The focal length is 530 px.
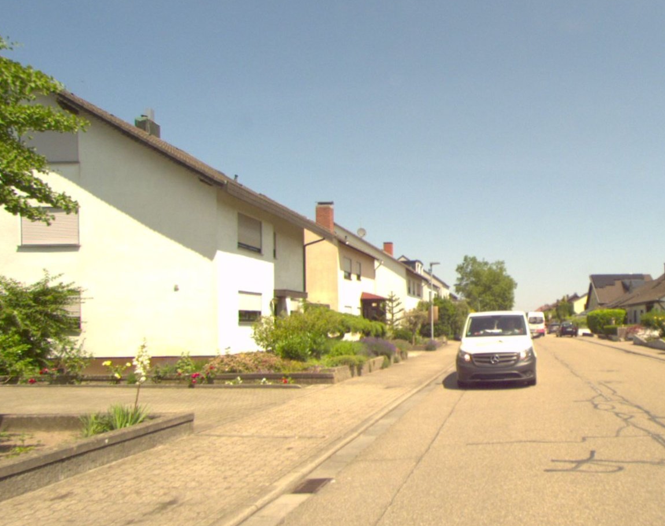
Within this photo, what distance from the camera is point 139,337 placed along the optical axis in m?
19.6

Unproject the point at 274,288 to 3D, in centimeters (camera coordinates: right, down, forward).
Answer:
(-196, 109, 2272)

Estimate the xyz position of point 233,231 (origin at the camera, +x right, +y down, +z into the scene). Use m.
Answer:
(-2.95, -0.97, 20.05)

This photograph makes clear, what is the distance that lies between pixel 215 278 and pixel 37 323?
4.71 meters

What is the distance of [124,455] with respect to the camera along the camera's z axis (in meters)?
6.87

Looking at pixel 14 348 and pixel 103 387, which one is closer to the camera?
pixel 103 387

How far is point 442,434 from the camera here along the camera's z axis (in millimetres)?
7599

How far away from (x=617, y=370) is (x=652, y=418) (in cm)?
750

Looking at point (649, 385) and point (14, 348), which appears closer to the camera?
point (649, 385)

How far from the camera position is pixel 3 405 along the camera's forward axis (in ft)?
43.4

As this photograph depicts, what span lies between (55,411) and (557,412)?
9.55 m

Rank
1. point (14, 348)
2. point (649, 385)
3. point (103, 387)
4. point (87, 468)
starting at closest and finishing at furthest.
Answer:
1. point (87, 468)
2. point (649, 385)
3. point (103, 387)
4. point (14, 348)

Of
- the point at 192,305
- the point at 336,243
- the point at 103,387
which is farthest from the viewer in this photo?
the point at 336,243

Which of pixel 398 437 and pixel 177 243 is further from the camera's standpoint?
pixel 177 243

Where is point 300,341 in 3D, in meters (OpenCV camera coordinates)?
(-0.75, 2.34, 16.47)

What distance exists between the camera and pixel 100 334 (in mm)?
20043

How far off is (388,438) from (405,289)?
40.3m

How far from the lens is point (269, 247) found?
73.7 feet

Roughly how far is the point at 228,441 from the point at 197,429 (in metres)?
1.21

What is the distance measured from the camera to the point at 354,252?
108 feet

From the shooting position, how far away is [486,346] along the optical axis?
38.3ft

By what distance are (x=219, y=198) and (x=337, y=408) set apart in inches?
422

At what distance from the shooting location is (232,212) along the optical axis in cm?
2008
